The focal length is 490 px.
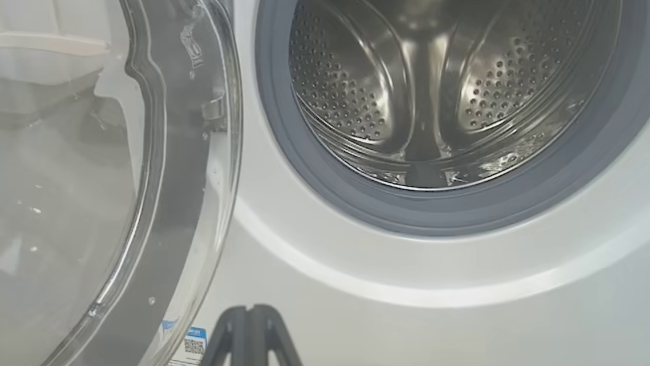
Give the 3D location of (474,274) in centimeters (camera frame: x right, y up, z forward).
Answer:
(14.7, -9.1, 50.1)

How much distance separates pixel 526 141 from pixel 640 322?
214 mm

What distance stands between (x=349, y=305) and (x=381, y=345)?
66 mm

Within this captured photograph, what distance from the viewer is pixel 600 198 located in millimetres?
453

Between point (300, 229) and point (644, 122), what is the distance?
11.78 inches

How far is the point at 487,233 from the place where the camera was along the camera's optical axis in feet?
1.584

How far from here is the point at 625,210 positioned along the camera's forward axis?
0.453 metres

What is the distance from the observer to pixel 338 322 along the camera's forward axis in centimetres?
52.6

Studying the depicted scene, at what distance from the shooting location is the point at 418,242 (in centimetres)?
49.2

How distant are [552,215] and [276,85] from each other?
0.272 metres

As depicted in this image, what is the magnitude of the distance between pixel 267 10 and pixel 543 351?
16.92 inches

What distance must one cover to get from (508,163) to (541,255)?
0.094 metres

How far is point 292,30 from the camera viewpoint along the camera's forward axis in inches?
16.72

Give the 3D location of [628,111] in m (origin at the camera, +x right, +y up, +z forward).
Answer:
(0.236, 0.054, 0.416)

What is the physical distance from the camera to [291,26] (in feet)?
1.358

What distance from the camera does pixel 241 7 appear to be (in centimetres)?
39.4

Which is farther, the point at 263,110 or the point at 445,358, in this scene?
the point at 445,358

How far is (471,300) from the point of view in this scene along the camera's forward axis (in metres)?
0.501

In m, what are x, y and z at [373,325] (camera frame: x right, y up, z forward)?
(0.052, -0.153, 0.523)
